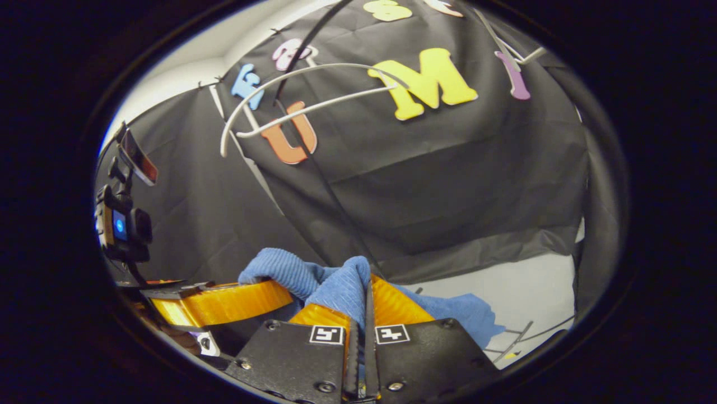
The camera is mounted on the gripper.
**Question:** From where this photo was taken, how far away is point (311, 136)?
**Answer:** It's 64.3 centimetres away.

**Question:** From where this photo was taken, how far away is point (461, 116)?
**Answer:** It's 50.9 centimetres away.

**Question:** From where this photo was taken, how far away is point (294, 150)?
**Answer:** It's 68.7 centimetres away.

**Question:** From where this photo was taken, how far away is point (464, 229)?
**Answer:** It's 84.4 centimetres away.

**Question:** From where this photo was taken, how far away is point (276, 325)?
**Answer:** It's 6.3 centimetres away.

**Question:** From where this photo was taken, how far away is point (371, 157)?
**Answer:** It's 67.5 centimetres away.

